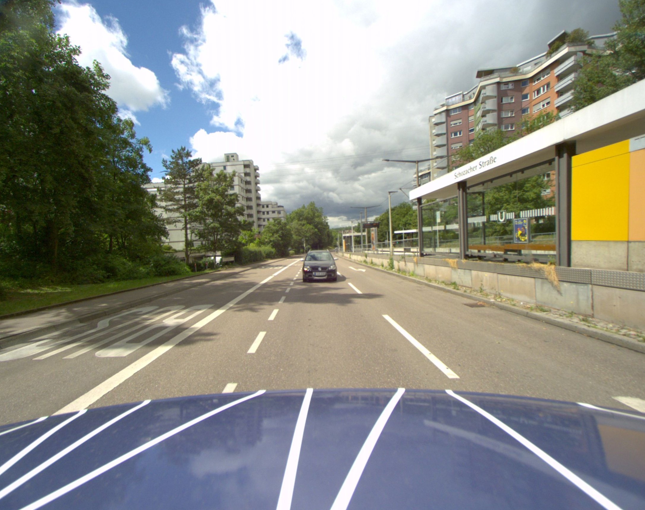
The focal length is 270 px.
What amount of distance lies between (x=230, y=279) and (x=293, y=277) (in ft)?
12.8

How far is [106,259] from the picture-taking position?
17.3m

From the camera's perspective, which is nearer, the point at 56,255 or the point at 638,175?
the point at 638,175

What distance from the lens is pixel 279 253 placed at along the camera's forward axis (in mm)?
53389

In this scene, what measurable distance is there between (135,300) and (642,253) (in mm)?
12374

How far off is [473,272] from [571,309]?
10.3ft

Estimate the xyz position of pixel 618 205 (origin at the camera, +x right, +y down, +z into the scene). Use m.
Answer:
(4.64, -0.78, 4.49)

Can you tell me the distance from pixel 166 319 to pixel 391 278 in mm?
10398

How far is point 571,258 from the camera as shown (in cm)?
538

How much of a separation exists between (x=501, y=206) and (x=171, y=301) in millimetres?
36626

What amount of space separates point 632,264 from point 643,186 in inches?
45.4

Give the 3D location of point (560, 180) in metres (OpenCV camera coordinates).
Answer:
(4.55, -1.42, 5.44)

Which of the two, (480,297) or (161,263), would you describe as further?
(161,263)

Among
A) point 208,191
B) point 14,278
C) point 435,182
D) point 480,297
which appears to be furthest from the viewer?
point 208,191

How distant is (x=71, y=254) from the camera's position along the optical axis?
53.1 ft

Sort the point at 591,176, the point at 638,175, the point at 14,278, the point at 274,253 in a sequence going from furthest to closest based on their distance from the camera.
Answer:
the point at 274,253 > the point at 14,278 > the point at 591,176 > the point at 638,175

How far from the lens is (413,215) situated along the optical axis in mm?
61628

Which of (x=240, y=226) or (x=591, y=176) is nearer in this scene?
(x=591, y=176)

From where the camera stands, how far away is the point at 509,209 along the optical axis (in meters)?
31.6

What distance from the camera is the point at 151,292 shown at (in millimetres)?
10924

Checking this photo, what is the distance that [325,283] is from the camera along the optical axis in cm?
1319

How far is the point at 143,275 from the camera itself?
17393 millimetres

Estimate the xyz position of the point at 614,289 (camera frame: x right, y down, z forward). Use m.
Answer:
(4.67, 0.56, 4.59)
